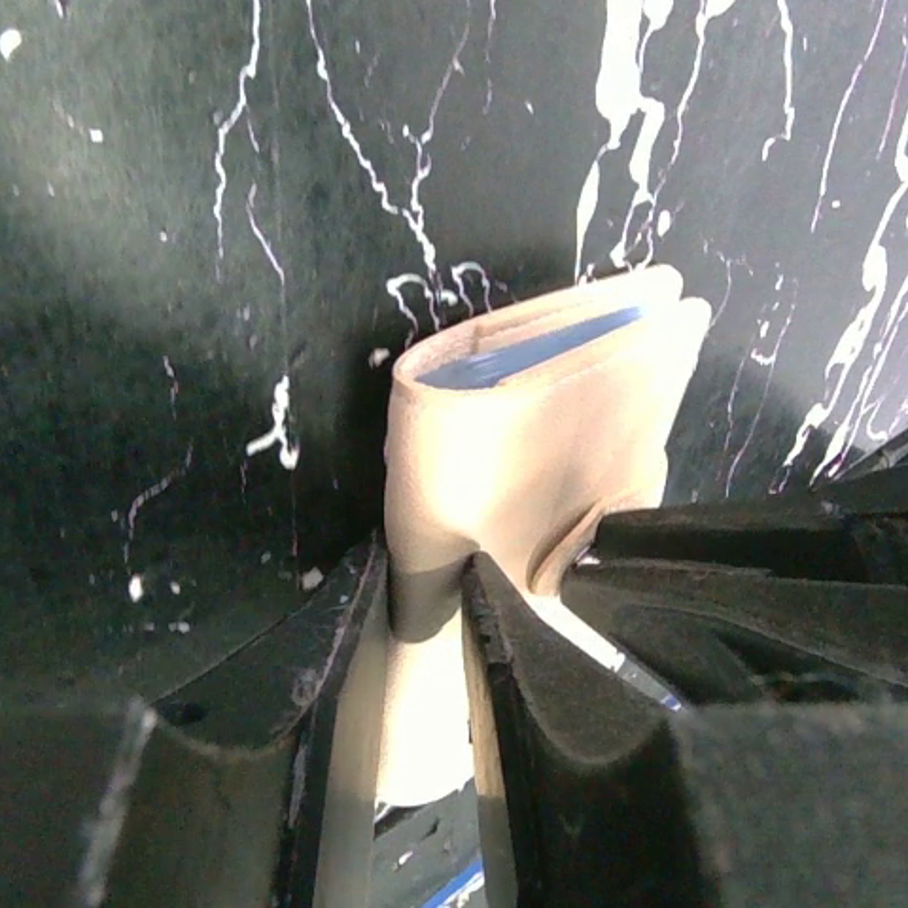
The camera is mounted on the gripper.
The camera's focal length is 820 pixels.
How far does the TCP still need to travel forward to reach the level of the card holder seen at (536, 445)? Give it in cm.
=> 0.9
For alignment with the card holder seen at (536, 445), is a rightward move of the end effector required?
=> yes
